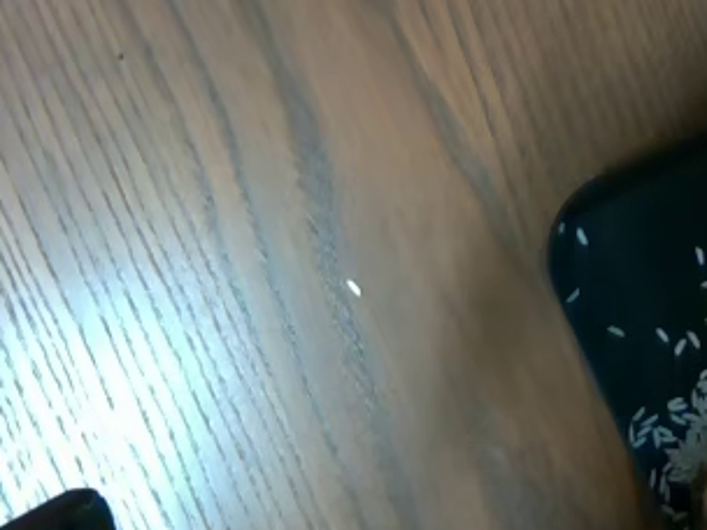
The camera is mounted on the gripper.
The spot at pixel [680, 249] is how far from the camera? [inches]
Answer:
Estimated at 10.0 in.
Estimate the camera's range to the spot at pixel [208, 310]. [inches]
Answer:
Roughly 10.3 in from the viewpoint.
Let me know the depth of the spot at pixel [529, 12]. [inches]
Answer:
Roughly 10.1 in from the viewpoint.
Looking at this photo, what's the depth of the spot at pixel [463, 447]? [inches]
Answer:
About 10.3 in.
i need the depth for the spot at pixel [501, 168]
[inches]
Answer:
Somewhere near 10.2 in.
How much is the distance from the spot at pixel [208, 310] to the spot at pixel [529, 12]? [inches]
Answer:
Best guess: 5.9 in.
The spot at pixel [573, 321] is how far from the camera? [inches]
Answer:
Roughly 10.1 in from the viewpoint.
